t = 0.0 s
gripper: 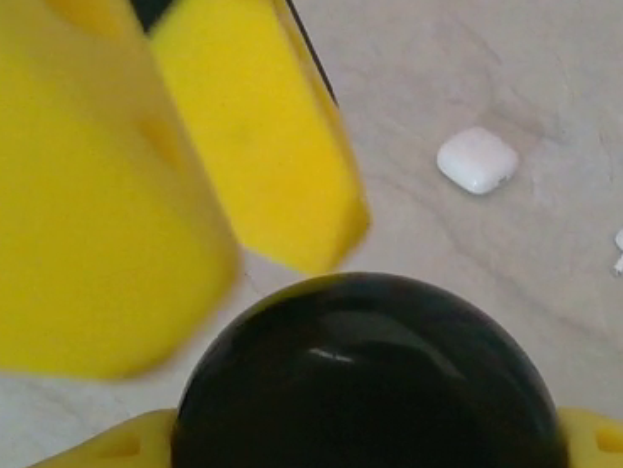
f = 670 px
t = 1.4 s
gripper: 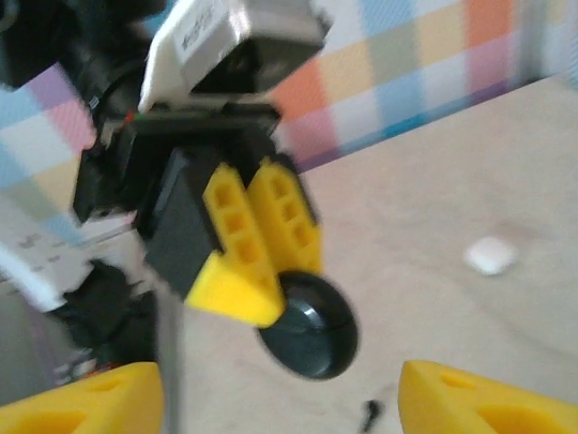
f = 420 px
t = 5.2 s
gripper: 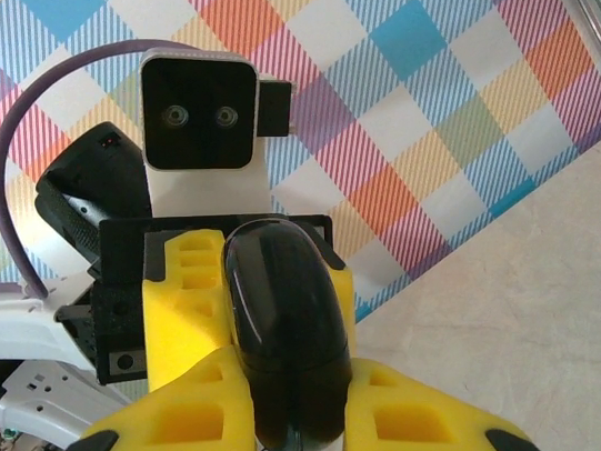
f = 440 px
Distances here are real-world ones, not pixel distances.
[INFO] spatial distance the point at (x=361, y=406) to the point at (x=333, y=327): 14 mm
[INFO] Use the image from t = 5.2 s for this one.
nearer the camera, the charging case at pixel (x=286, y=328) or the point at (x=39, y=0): the charging case at pixel (x=286, y=328)
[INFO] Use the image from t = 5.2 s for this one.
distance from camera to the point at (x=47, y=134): 630 mm
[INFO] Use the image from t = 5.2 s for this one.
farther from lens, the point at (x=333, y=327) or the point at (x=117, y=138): the point at (x=117, y=138)
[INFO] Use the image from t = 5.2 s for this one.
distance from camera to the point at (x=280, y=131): 181 mm
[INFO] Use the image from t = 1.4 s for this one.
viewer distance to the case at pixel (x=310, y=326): 162 mm
